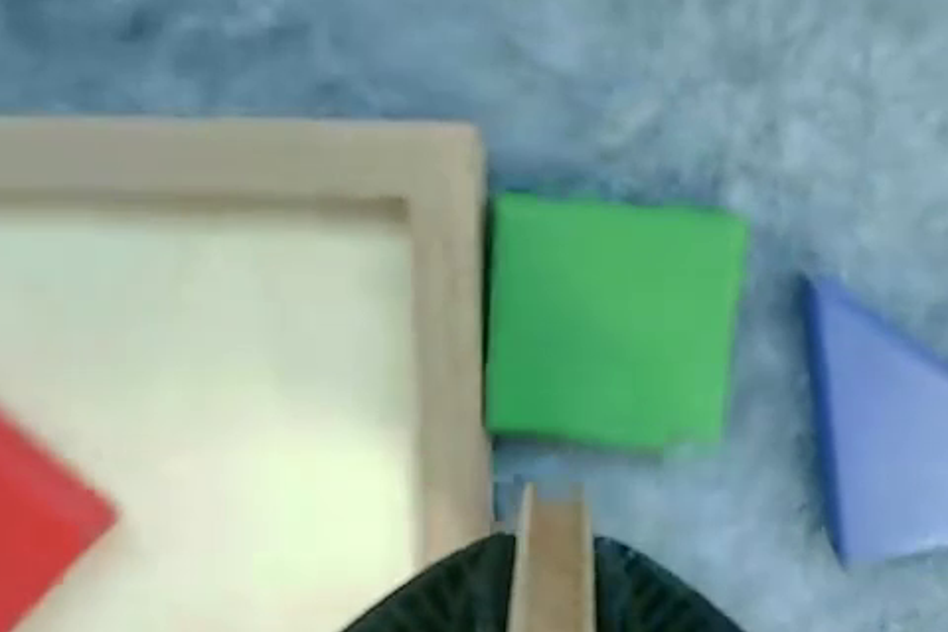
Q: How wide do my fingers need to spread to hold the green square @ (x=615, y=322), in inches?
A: about 1.4 inches
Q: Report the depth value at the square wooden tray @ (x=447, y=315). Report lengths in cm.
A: about 12.9 centimetres
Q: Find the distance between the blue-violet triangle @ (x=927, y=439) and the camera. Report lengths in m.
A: about 0.139 metres
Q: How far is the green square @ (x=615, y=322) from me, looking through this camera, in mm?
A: about 129 millimetres
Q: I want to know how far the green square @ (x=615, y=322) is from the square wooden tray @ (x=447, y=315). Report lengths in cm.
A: about 2.4 centimetres
